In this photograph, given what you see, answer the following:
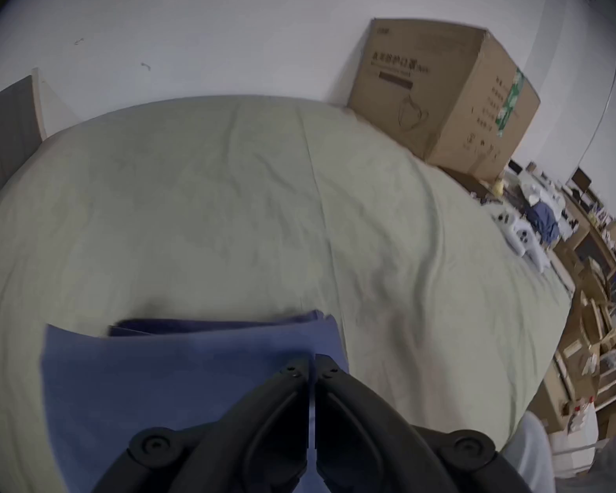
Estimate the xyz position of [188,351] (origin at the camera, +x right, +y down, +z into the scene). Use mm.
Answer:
(-88, 75, 135)

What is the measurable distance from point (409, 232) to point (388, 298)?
0.14 meters

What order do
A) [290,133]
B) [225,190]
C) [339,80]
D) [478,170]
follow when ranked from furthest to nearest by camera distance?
[339,80] → [478,170] → [290,133] → [225,190]

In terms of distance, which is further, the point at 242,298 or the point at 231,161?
the point at 231,161

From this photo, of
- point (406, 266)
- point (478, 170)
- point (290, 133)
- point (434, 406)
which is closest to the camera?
point (434, 406)

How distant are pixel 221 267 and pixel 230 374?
0.10m

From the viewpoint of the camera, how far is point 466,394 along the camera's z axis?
6.07 inches

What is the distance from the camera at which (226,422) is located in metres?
0.05

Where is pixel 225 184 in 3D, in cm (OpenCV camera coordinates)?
(-11.8, -8.9, 29.7)

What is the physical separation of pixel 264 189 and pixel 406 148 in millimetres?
586

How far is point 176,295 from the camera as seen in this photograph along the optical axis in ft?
0.57

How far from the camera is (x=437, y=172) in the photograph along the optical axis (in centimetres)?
56.4

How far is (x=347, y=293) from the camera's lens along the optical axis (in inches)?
8.42

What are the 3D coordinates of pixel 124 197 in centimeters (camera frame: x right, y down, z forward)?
(-26.2, -7.4, 24.5)

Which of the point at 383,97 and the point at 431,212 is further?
the point at 383,97

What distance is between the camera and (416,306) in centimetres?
21.8

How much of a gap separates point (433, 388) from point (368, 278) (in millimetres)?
132

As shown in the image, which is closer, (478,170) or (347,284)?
(347,284)

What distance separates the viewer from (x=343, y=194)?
0.34m

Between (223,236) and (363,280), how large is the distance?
158 mm

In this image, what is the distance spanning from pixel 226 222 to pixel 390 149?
539mm

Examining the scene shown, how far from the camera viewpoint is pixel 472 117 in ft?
1.59

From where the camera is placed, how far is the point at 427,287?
24.0 centimetres
